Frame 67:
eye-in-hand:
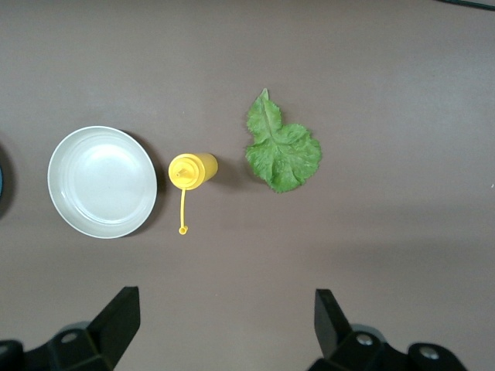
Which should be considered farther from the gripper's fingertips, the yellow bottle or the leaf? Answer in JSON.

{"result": "leaf"}

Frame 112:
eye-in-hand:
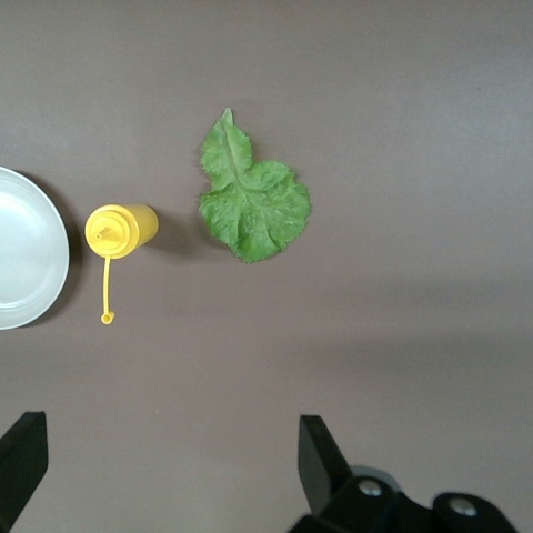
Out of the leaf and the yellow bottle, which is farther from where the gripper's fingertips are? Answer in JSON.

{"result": "leaf"}

